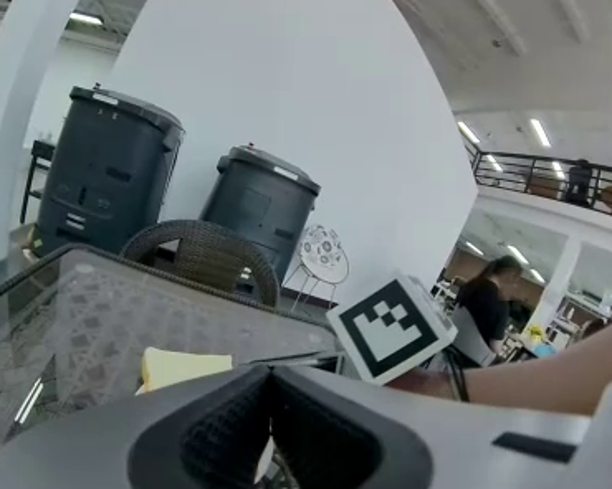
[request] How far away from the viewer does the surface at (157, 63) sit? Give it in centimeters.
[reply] Roughly 140.1 cm
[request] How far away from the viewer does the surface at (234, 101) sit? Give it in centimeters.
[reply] Roughly 170.1 cm
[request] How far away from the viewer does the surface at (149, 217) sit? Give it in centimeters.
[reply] Roughly 117.7 cm
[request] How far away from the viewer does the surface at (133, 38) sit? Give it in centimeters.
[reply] Roughly 126.2 cm
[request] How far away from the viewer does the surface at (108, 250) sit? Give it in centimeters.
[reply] Roughly 97.9 cm
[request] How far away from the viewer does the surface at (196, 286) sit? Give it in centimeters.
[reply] Roughly 47.2 cm
